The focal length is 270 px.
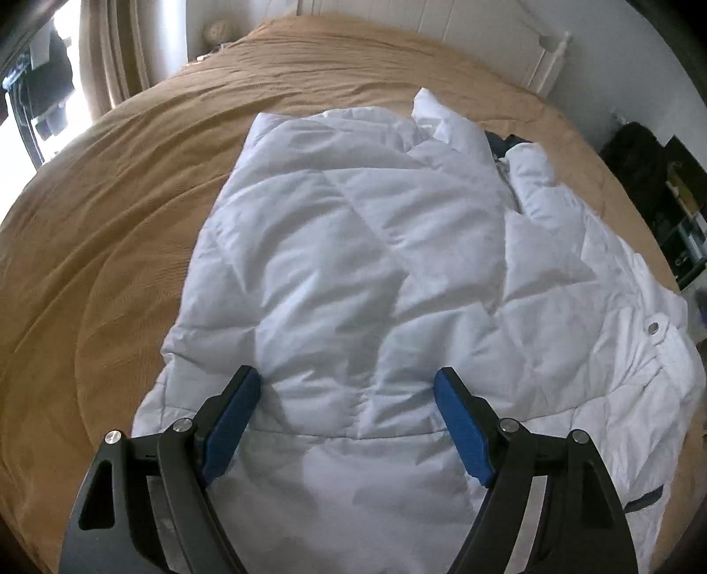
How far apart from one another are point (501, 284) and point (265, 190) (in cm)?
15.3

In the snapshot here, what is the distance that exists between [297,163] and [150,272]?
125 millimetres

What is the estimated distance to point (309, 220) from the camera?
0.14 meters

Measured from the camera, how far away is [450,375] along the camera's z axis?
0.10 meters

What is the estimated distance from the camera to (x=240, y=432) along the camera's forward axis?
0.08m

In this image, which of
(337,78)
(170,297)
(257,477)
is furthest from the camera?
(337,78)

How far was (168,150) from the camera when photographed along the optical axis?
0.20 meters

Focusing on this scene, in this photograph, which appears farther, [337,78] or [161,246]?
[337,78]

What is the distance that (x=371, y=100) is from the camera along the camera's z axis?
0.32 m

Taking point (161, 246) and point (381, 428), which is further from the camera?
point (161, 246)

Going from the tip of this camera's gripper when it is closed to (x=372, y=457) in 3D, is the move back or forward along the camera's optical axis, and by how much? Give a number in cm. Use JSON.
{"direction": "back", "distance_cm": 3.0}

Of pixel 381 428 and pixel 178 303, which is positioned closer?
pixel 381 428

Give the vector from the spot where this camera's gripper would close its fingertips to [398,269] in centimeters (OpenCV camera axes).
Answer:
(2.5, -5.0, 0.6)

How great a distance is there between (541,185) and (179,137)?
1.390 ft

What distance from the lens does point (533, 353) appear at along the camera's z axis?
0.13 meters

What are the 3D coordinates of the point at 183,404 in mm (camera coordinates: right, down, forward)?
(-71, 45, 94)

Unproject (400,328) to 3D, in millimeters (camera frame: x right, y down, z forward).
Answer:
(24, 14, 126)

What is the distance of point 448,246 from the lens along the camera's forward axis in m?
0.15

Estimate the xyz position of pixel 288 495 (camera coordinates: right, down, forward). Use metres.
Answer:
(-0.025, 0.080, 0.088)

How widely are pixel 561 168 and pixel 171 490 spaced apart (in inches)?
26.16

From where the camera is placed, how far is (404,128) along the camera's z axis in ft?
0.71

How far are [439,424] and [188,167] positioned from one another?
275mm

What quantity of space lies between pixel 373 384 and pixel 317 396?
25mm

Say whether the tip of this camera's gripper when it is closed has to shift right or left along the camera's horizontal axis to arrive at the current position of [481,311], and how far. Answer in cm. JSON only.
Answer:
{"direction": "right", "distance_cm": 7.1}

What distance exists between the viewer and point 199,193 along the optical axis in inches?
7.35

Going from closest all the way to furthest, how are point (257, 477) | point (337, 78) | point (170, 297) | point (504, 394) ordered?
point (257, 477) → point (504, 394) → point (170, 297) → point (337, 78)

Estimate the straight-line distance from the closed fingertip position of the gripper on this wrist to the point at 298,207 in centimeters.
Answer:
9.1
